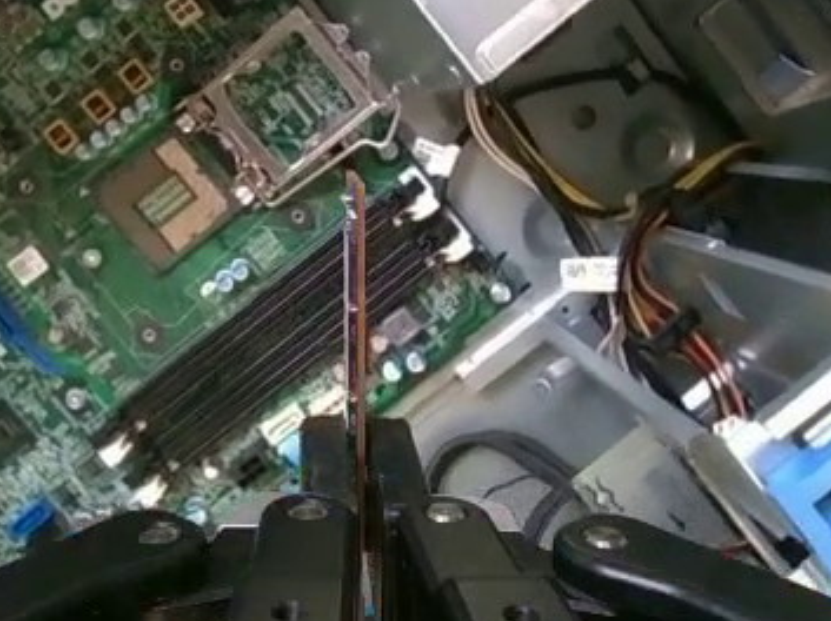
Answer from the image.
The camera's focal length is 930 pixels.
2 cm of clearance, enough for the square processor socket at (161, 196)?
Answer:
no
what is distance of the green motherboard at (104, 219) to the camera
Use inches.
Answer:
About 14.3 in from the camera.
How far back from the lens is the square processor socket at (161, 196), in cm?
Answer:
Around 36.3 cm.
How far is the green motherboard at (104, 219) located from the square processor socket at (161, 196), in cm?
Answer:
roughly 2.4 cm
